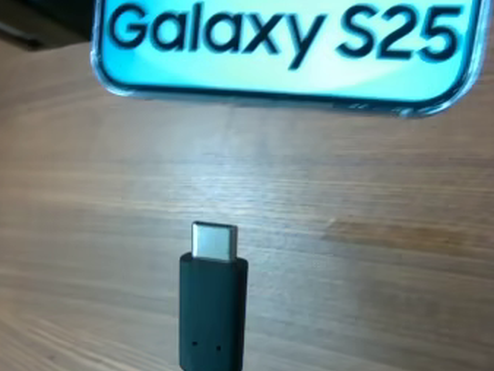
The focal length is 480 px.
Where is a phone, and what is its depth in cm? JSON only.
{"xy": [339, 38], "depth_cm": 8.1}
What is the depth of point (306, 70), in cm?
8.3
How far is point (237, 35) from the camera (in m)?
0.09
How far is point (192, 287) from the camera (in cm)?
8.4
